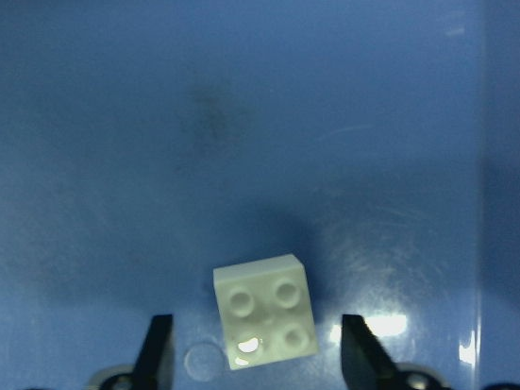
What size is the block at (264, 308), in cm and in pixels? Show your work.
True span ≈ 3.5 cm
Opposite edges: (256, 261), (275, 361)
Apparent span = √((275 - 256)² + (361 - 261)²) = 102 px
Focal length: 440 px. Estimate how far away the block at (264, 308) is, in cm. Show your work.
Distance = focal length × true span / apparent span = 440 × 3.5 / 102 = 15.1 cm
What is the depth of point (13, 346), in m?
0.17
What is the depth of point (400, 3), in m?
0.17
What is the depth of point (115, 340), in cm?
17.3
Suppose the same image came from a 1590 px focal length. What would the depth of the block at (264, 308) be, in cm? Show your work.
Distance = focal length × true span / apparent span = 1590 × 3.5 / 102 = 54.6 cm
